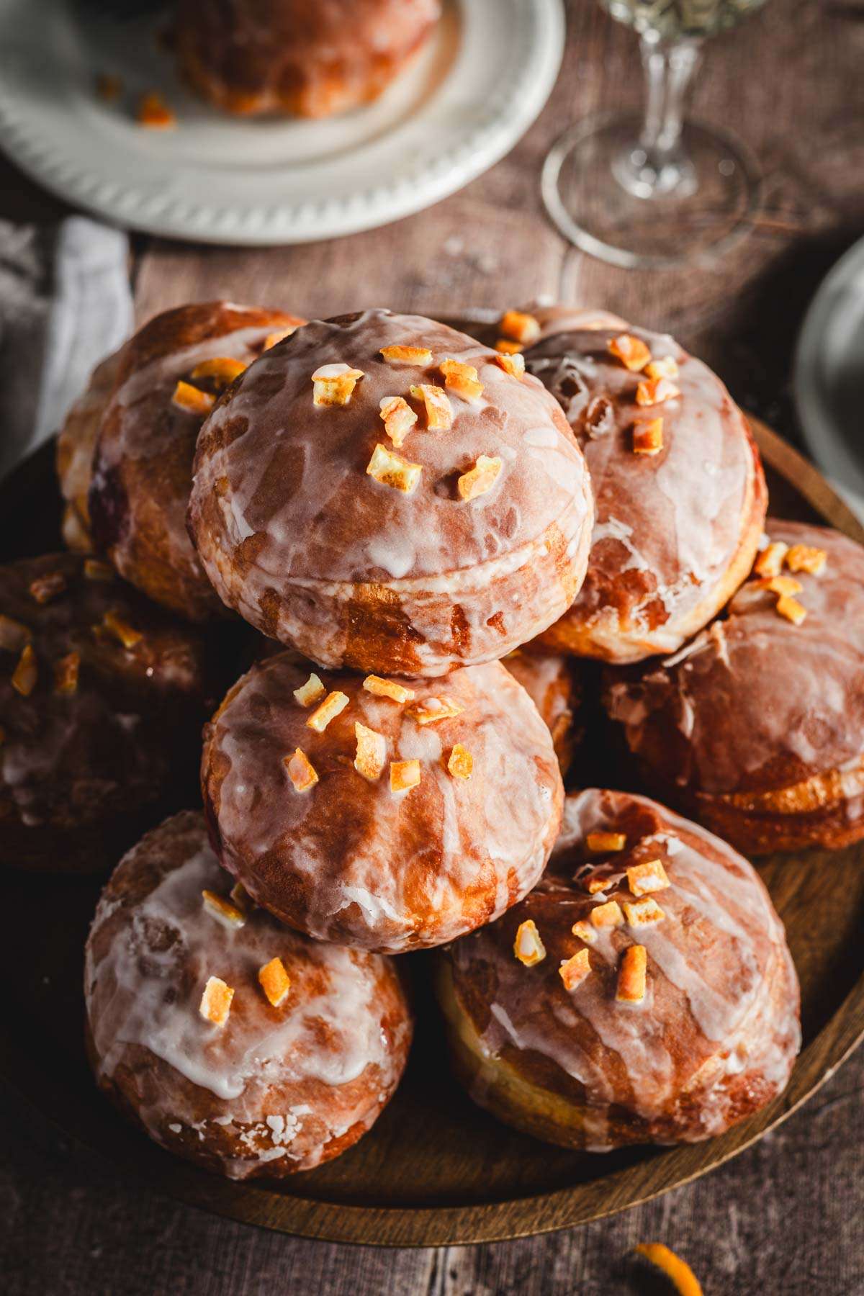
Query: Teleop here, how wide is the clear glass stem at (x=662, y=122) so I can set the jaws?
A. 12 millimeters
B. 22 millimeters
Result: A
